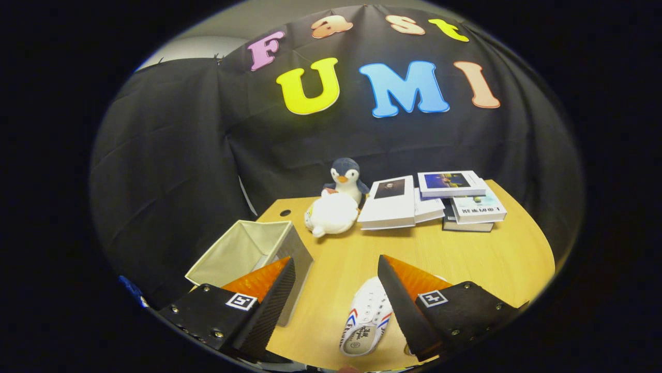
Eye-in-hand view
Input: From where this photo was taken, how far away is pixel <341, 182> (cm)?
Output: 60.6 cm
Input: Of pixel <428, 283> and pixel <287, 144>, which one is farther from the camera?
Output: pixel <287, 144>
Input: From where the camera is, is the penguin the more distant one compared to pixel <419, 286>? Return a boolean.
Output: true
